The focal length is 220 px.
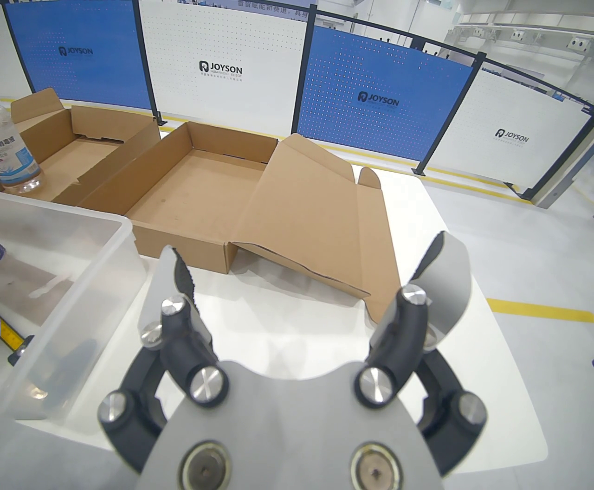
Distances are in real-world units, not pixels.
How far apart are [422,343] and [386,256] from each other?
1.104ft

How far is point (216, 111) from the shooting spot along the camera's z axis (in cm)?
224.4

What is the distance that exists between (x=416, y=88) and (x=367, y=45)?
1.907 ft

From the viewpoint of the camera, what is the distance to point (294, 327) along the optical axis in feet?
0.925

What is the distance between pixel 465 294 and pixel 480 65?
8.742ft

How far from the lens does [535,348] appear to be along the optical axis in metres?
1.144

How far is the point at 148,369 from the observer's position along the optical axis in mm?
74

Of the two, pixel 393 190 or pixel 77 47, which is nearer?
pixel 393 190

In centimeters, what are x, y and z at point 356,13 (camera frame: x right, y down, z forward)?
(59.4, -222.0, 208.4)

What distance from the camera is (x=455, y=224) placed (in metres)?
1.845

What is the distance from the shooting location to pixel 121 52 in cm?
187.5

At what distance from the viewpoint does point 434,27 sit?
2.290 m

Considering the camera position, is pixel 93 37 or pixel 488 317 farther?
pixel 93 37

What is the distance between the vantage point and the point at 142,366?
7.4 centimetres

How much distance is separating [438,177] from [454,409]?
9.425 feet

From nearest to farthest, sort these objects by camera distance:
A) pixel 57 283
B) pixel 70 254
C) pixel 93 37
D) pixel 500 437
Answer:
1. pixel 500 437
2. pixel 57 283
3. pixel 70 254
4. pixel 93 37

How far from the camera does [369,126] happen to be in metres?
2.222

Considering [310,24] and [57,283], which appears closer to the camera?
[57,283]

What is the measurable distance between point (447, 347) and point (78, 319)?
1.385 feet

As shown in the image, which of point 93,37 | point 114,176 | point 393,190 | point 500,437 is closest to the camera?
point 500,437

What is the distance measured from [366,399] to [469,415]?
1.34 inches

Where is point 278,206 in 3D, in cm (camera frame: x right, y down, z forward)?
(-2.8, -4.5, 34.6)

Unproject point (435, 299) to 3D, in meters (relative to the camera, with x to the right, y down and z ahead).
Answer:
(0.052, 0.024, 0.082)
